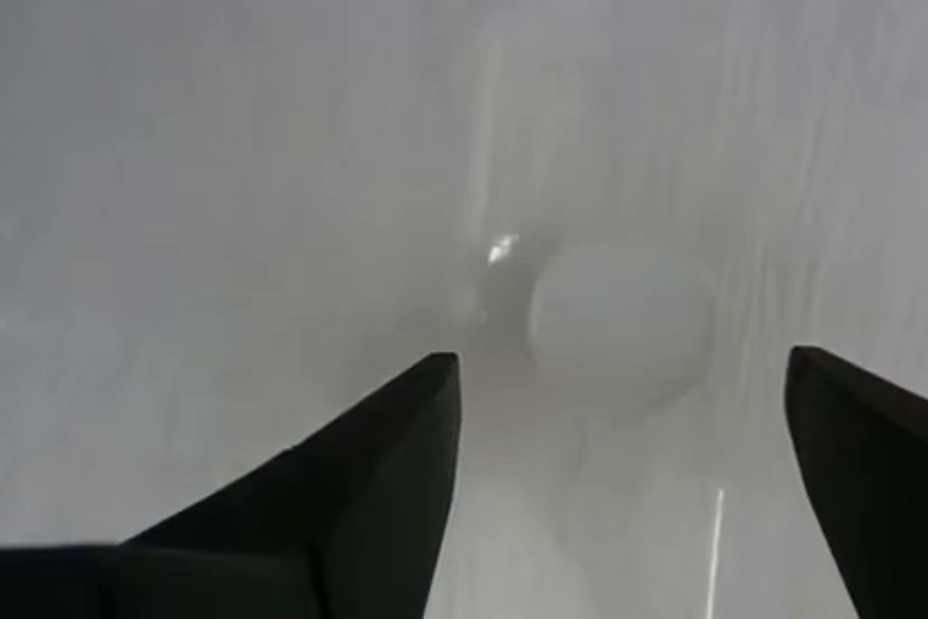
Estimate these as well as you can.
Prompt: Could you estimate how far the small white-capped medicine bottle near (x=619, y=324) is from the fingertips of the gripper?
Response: About 3 cm.

